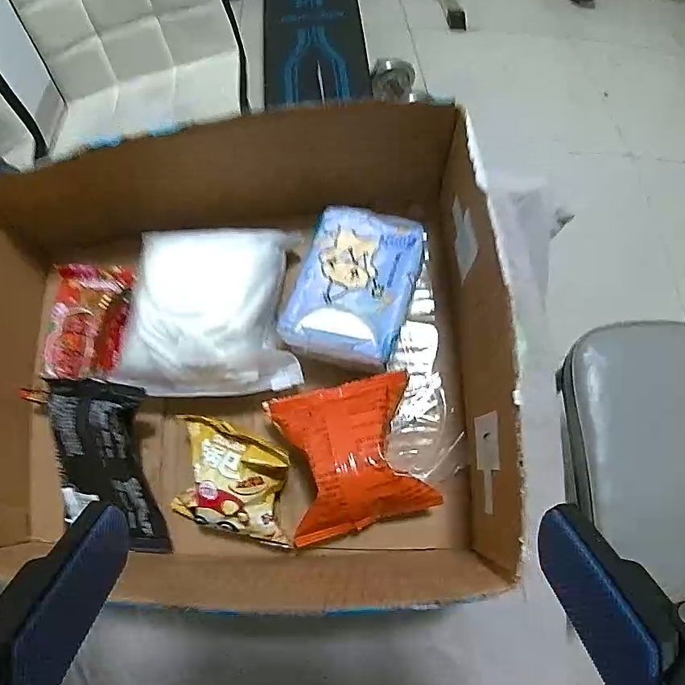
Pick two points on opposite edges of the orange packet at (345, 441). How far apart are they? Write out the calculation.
Physical size: about 8.6 cm
Edge pixels: (331, 388), (368, 526)
Size in pixels = sqrt((368 - 331)^2 + (526 - 388)^2) = 143 px
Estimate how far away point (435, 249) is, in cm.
34.5
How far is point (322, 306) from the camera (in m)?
0.309
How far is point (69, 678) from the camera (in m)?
0.293
